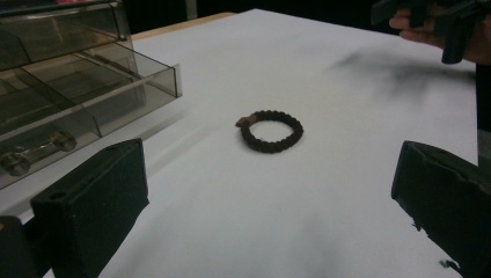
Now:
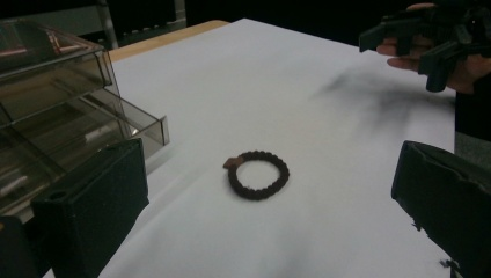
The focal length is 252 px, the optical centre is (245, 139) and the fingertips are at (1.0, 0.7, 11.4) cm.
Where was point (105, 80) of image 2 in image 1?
[120, 34]
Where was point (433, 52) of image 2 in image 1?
[449, 12]
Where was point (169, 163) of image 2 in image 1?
[181, 122]
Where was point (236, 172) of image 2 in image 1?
[249, 128]
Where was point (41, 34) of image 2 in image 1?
out of view
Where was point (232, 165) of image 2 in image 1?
[245, 121]
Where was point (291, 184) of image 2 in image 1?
[305, 140]
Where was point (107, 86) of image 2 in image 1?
[121, 41]
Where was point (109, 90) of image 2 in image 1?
[123, 45]
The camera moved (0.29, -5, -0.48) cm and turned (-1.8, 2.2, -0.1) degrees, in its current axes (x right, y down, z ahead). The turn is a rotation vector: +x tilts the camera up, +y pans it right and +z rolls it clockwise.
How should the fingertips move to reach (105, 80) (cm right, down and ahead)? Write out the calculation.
In image 1: (120, 34)
Lens distortion: small
Corrected for the turn = (120, 34) rotated by (1.8, -2.2, 0.1) degrees = (106, 22)
Disparity in y = 22 - 80 = -58 px
Pixels from centre = 22 - 139 = -117 px
Depth = (focal length * move down - pixels from centre * move ahead) / disparity = (252 * (-5) - (-117) * (-0.48)) / (-58) = (-1260 - 56.16) / (-58) = -1316.16 / (-58) = 22.7 cm
Right of the camera = (x - centre x) * depth / focal length = (105 - 245) * 22.7 / 252 = -12.6 cm
Down from the camera = (y - centre y) * depth / focal length = (80 - 139) * 22.7 / 252 = -5.3 cm
From the fingertips = (right, down, depth) - fingertips = (-12.6, -5.3, 22.7) - (1.0, 0.7, 11.4) = (-13.6, -6.0, 11.3) cm
Between the fingers? no
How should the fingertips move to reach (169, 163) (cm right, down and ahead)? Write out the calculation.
In image 1: (181, 122)
Lens distortion: small
Corrected for the turn = (181, 122) rotated by (1.8, -2.2, 0.1) degrees = (170, 114)
Disparity in y = 114 - 163 = -49 px
Pixels from centre = 114 - 139 = -25 px
Depth = (focal length * move down - pixels from centre * move ahead) / disparity = (252 * (-5) - (-25) * (-0.48)) / (-49) = (-1260 - 12) / (-49) = -1272 / (-49) = 26.0 cm
Right of the camera = (x - centre x) * depth / focal length = (169 - 245) * 26.0 / 252 = -7.8 cm
Down from the camera = (y - centre y) * depth / focal length = (163 - 139) * 26.0 / 252 = 2.5 cm
From the fingertips = (right, down, depth) - fingertips = (-7.8, 2.5, 26.0) - (1.0, 0.7, 11.4) = (-8.8, 1.8, 14.6) cm
Between the fingers? no
